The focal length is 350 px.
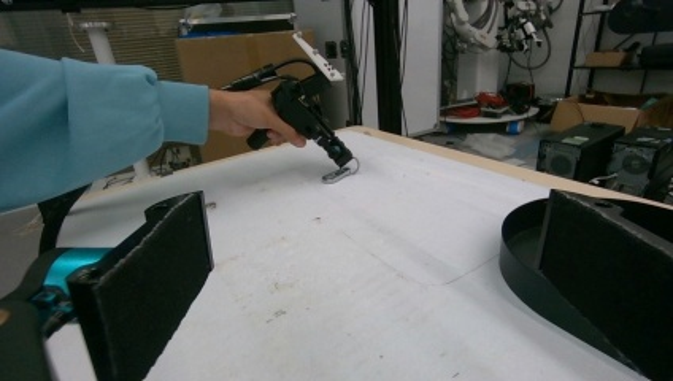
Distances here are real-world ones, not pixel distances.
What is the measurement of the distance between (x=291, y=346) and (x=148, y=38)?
343.3 centimetres

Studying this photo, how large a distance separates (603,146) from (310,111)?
4.928ft

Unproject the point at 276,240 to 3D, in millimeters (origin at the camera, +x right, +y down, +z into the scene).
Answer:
(-62, 52, 358)

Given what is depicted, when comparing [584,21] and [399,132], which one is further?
[584,21]

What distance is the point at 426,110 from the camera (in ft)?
8.744

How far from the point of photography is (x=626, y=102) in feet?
7.434

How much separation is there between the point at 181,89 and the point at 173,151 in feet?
7.252

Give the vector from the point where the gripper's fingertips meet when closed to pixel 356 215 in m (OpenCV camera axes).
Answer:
(0.013, 0.022, 0.279)

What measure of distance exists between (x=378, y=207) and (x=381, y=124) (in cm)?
120.1

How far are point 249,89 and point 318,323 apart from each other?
0.353m

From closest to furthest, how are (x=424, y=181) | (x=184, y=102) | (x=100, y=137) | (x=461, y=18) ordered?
(x=100, y=137), (x=184, y=102), (x=424, y=181), (x=461, y=18)

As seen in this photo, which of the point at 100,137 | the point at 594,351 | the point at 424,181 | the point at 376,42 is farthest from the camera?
the point at 376,42

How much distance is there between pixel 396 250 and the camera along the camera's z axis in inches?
12.64

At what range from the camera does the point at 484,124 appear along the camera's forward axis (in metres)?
2.942

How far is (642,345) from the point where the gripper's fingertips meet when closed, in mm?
72

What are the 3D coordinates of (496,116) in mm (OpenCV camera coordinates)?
(1296, -595, 2799)

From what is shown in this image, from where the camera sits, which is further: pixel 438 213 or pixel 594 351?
pixel 438 213

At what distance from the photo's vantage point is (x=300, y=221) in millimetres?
388

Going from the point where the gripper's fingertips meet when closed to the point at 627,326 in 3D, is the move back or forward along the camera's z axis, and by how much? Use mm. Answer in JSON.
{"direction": "back", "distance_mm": 48}

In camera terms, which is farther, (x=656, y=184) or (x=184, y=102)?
(x=656, y=184)

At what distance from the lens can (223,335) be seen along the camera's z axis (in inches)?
9.63

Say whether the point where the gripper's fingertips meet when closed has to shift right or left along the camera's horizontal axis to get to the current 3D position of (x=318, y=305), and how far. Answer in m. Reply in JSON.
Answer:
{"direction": "left", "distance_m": 0.023}

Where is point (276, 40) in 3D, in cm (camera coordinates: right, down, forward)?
(-32.7, -81.8, 188.5)

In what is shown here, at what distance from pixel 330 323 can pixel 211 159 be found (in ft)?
6.368

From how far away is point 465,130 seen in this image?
2935 mm

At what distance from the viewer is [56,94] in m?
0.320

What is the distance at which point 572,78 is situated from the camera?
303.3 centimetres
